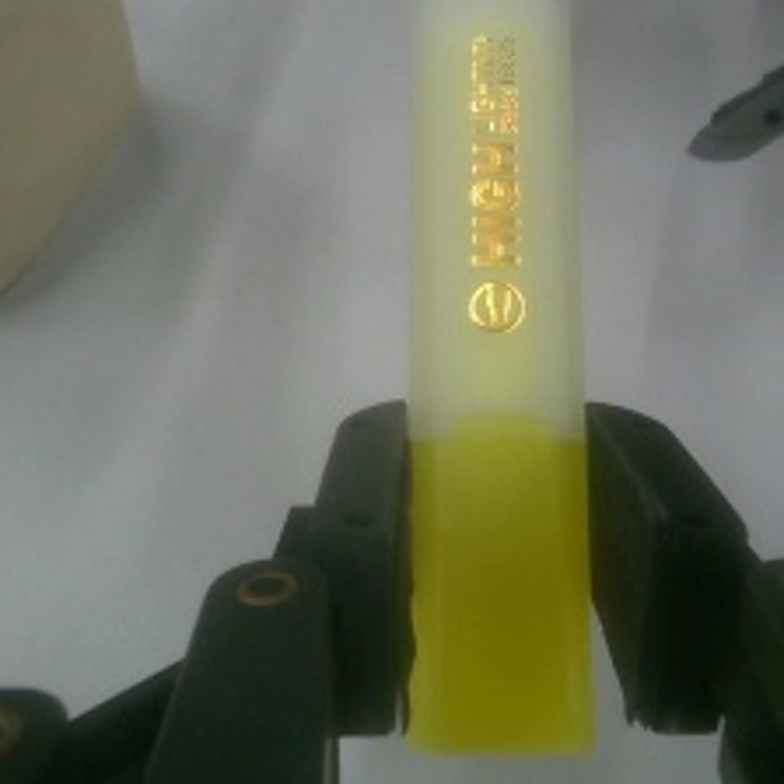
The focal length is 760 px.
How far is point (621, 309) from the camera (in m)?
0.189
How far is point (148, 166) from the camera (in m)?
0.179
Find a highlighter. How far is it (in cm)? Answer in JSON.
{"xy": [502, 673], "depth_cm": 8.0}
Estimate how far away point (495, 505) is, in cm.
8.4
